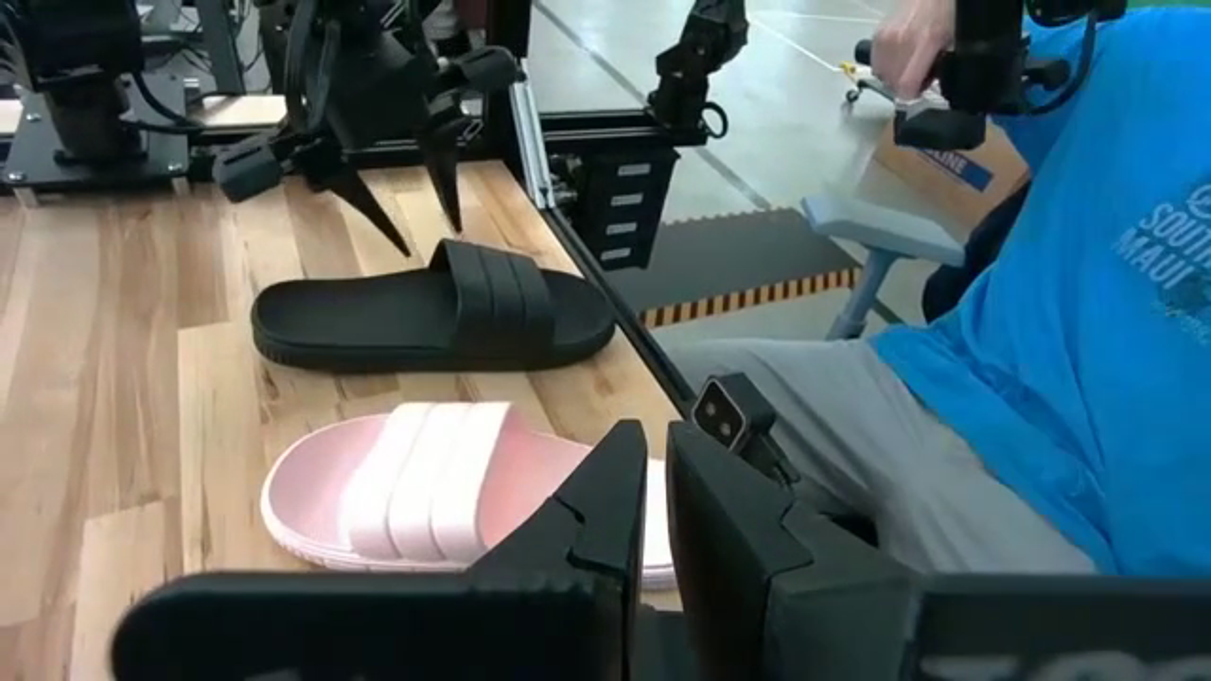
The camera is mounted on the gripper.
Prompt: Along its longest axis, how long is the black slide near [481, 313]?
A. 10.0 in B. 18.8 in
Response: A. 10.0 in

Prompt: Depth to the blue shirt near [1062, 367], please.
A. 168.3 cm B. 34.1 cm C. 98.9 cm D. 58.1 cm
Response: D. 58.1 cm

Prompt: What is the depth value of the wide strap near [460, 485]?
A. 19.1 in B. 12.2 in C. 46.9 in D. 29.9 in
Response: B. 12.2 in

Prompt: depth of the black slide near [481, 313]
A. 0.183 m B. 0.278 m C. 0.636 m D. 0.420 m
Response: D. 0.420 m

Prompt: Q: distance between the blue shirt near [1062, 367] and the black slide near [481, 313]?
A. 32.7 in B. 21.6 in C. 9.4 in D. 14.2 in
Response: B. 21.6 in

